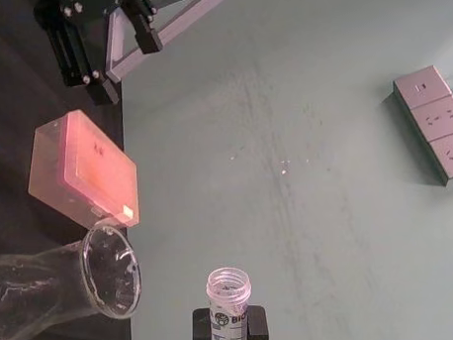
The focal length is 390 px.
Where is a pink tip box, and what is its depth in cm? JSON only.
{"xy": [81, 174], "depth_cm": 35.9}
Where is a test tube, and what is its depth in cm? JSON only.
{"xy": [228, 288], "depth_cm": 14.8}
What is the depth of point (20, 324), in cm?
17.7
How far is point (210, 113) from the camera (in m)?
1.00
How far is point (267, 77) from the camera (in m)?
0.99
